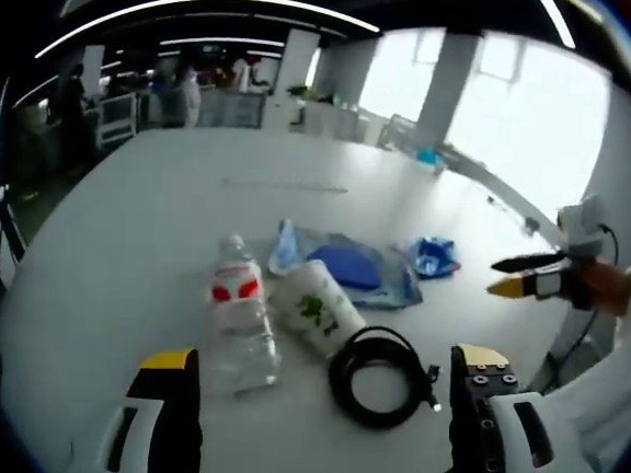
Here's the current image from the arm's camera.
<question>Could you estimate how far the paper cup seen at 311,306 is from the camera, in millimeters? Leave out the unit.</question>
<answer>208</answer>
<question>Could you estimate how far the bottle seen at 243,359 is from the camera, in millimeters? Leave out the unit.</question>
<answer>185</answer>
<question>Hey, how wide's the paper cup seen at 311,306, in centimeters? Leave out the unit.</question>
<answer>6.7</answer>
